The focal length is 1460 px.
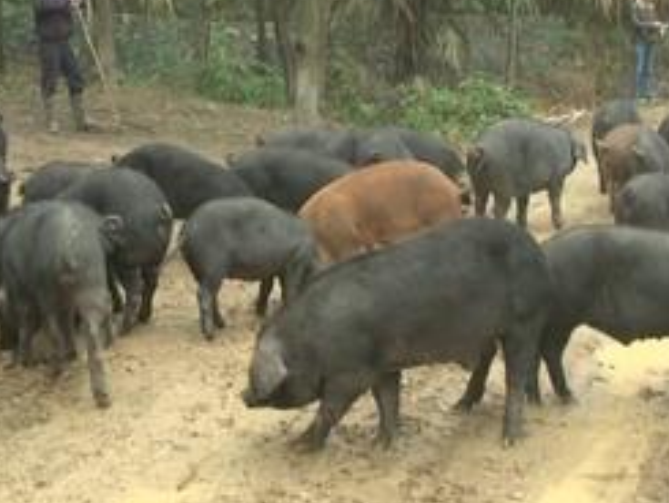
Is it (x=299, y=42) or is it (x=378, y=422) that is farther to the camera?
(x=299, y=42)

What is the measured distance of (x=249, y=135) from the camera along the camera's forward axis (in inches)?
670

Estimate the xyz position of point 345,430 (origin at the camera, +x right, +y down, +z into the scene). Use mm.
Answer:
(59, 959, 7855)

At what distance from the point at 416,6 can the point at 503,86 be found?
2.01 meters

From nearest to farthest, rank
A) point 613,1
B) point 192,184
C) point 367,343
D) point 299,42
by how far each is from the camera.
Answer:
1. point 367,343
2. point 192,184
3. point 299,42
4. point 613,1

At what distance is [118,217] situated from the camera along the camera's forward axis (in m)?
9.31

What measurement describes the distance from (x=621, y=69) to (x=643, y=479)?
16722 mm

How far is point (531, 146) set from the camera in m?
12.4

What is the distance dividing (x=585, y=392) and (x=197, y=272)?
255cm

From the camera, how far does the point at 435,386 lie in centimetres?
872

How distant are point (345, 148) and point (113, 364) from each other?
451cm

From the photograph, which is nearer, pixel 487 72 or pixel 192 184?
pixel 192 184

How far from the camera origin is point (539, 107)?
70.6 feet

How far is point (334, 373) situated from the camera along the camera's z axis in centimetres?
726

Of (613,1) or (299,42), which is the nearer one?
(299,42)

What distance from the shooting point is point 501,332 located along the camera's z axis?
771 cm

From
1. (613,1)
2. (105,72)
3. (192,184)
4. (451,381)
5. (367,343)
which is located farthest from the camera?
(613,1)

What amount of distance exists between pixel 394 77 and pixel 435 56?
69cm

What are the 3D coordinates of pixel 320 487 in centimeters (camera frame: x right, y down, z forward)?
(-7, 113, 700)

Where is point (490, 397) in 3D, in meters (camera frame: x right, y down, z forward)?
(0.91, 0.85, 8.55)

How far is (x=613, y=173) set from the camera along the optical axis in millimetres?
13240

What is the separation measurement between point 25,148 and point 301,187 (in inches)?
182

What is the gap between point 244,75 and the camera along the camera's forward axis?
19.8 m
